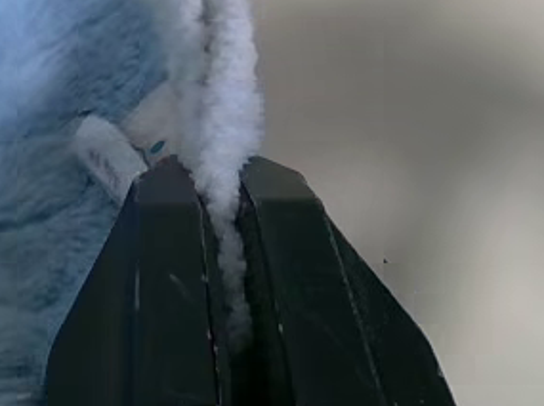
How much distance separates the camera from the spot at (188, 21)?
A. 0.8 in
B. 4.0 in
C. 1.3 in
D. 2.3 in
B
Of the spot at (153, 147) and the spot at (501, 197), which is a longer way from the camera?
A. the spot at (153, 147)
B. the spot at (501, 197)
B
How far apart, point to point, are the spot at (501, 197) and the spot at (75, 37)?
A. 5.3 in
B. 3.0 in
A
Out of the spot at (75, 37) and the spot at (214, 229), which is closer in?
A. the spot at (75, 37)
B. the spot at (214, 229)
B
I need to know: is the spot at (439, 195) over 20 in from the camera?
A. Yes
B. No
B
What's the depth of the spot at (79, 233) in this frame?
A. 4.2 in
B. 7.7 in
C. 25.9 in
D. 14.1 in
A
